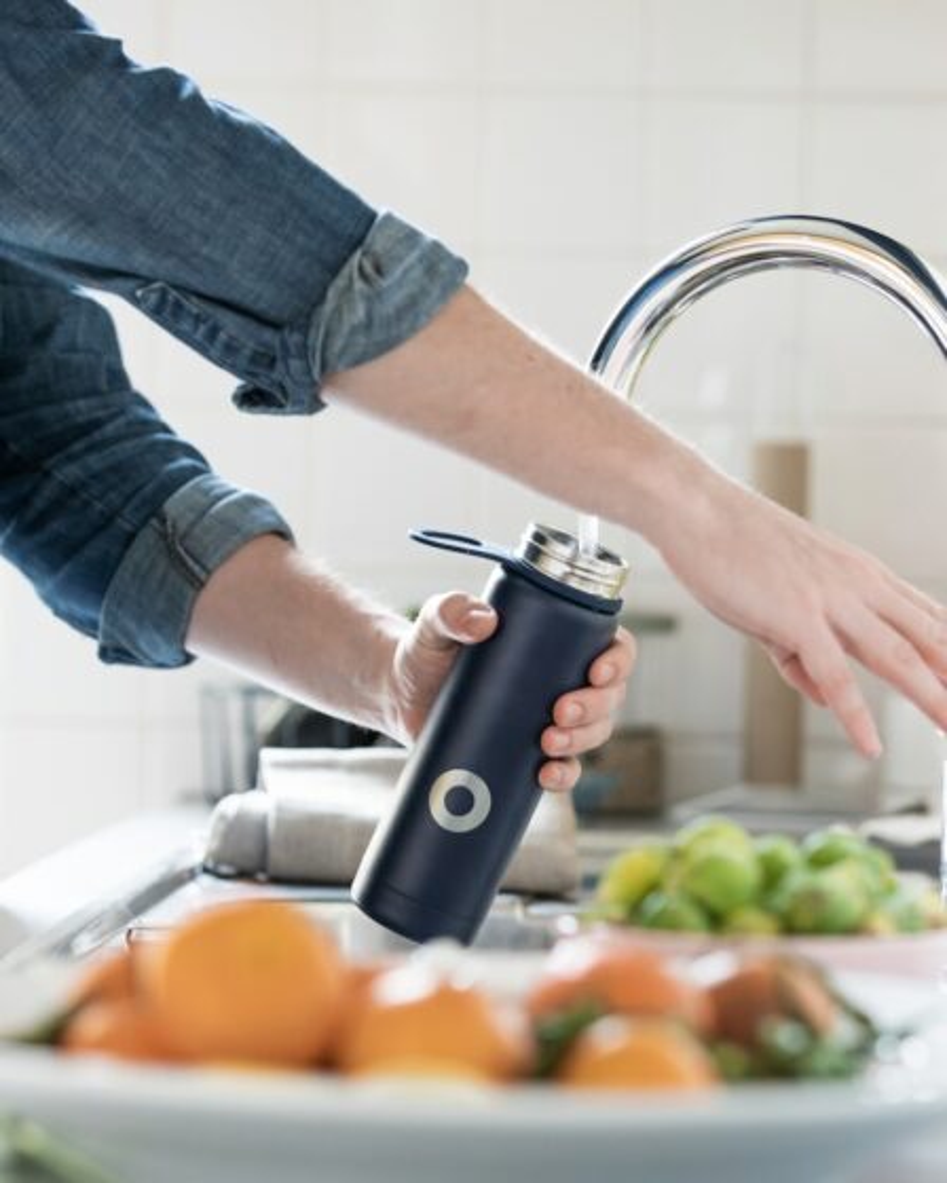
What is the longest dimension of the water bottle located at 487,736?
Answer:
0.24 m
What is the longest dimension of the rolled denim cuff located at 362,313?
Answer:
0.13 m
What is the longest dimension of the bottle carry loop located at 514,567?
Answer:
0.12 m
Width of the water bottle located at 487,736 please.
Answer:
0.07 m
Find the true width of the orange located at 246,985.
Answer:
0.08 m
